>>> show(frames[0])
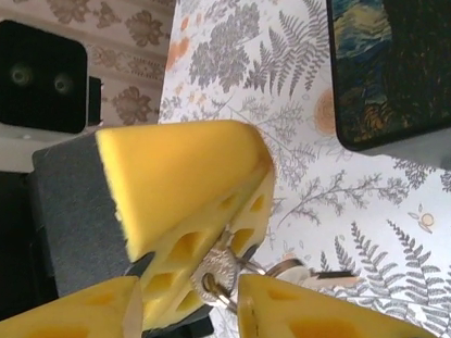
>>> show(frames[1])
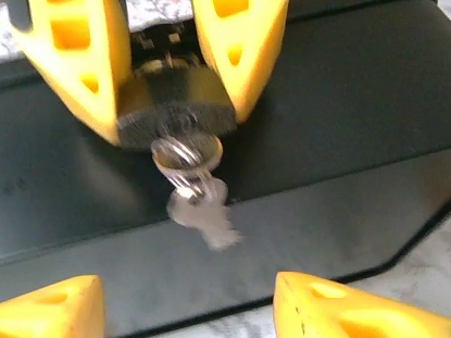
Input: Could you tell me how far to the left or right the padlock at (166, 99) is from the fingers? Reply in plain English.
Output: About 6mm left.
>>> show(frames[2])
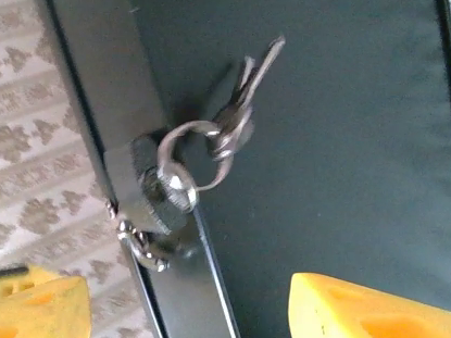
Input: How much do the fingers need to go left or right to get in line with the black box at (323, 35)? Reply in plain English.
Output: Maybe 55mm right.
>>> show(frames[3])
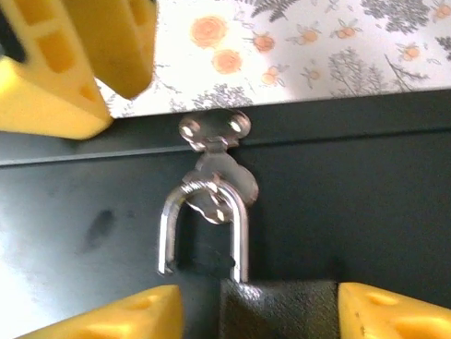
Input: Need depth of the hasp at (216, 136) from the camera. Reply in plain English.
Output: 118mm.
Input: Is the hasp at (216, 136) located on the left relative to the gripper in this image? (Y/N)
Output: Y
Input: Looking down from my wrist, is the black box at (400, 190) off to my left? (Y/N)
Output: N
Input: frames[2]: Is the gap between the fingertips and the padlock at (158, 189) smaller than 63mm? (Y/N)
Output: Y
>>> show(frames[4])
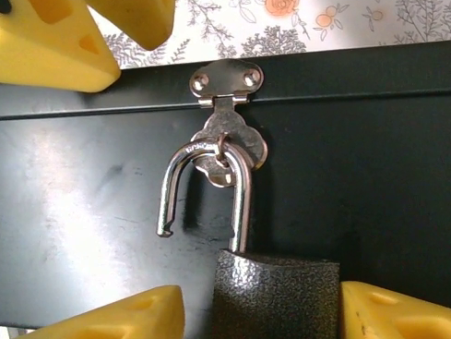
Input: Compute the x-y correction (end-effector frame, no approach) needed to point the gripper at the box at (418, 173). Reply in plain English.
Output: Shift 42mm right and 29mm up.
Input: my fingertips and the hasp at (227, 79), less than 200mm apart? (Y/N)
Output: Y
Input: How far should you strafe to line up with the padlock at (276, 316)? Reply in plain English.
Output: Roughly 3mm right.
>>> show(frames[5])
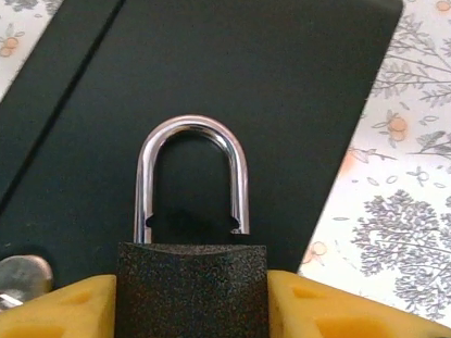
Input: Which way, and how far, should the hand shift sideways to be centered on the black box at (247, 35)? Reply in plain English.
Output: It comes to 16mm right.
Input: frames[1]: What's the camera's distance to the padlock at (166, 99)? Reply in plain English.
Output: Around 110mm.
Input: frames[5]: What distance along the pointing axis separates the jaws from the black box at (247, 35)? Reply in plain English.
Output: Roughly 42mm ahead of the tips.
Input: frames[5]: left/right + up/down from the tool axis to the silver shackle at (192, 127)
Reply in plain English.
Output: Move 1mm right and 28mm up to align with the silver shackle at (192, 127).
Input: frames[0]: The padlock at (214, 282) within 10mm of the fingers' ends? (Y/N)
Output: N
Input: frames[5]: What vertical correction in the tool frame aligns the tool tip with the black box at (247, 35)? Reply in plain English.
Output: Around 48mm up, I think.
